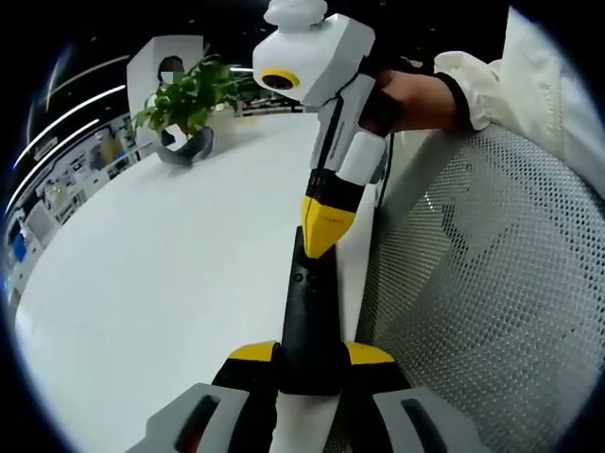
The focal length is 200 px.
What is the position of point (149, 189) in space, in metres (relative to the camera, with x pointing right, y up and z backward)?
(-0.398, 0.129, -0.356)

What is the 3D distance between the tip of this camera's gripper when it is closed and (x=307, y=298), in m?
0.018

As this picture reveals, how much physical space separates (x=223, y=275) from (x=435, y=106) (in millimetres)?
244

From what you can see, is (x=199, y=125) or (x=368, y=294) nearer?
(x=368, y=294)

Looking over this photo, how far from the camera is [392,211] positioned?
208 mm

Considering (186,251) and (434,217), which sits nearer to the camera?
(434,217)

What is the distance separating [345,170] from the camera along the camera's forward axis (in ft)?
0.346

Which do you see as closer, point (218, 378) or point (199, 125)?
point (218, 378)

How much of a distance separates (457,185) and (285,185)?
24.6 centimetres

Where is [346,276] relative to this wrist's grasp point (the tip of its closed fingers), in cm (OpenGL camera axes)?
(3.2, 2.0, -4.6)

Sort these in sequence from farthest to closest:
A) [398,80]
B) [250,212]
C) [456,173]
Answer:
[250,212] > [456,173] > [398,80]

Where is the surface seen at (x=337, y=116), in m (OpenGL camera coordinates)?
(0.018, 0.091, -0.124)

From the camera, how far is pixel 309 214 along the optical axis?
0.139m

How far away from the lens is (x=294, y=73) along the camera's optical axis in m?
0.094

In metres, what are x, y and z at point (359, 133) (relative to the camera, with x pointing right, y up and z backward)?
(0.025, 0.057, -0.092)

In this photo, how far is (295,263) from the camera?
0.551 feet

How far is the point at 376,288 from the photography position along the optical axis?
0.544 feet

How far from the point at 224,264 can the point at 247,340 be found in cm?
8.5

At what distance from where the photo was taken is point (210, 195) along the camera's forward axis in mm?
295

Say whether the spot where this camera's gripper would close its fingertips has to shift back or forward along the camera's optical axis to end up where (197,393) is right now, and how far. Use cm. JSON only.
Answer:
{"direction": "back", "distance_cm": 7.6}

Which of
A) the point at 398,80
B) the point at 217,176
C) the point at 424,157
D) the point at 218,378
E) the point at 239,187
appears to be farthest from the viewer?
the point at 217,176

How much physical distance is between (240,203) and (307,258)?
161 mm

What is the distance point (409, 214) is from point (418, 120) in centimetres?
9.2

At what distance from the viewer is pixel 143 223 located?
0.819ft

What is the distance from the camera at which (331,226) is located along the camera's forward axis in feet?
0.437

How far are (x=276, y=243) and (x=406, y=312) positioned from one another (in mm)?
143

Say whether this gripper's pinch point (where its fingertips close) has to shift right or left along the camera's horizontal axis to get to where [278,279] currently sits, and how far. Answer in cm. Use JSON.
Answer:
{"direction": "left", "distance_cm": 2.8}
